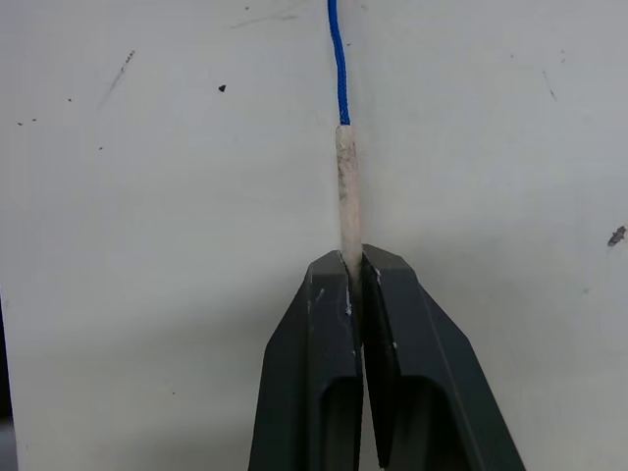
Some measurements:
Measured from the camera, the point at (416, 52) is 0.120 m away.
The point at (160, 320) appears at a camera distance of 0.100 m.
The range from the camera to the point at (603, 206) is 0.108 m.
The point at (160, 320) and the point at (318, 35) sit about 0.096 m from each other.
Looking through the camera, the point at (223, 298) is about 0.101 m away.
